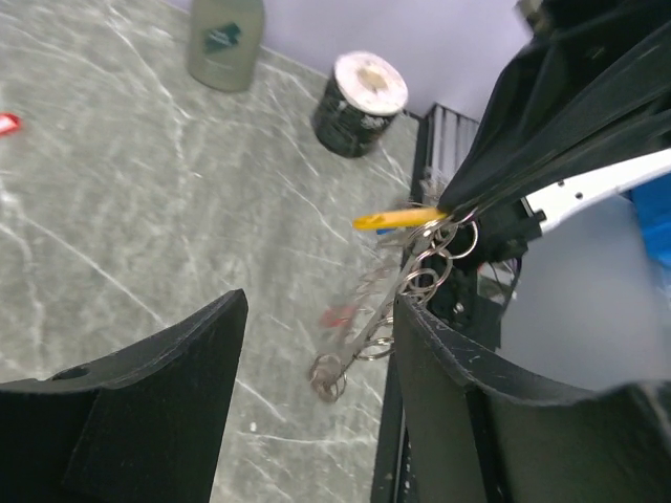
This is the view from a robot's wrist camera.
Relative to my fingers, the bottle at 226,26 is on my left.
Measured along the approach axis, the fingertips are short of the bottle at 226,26 by 41.8 centimetres.
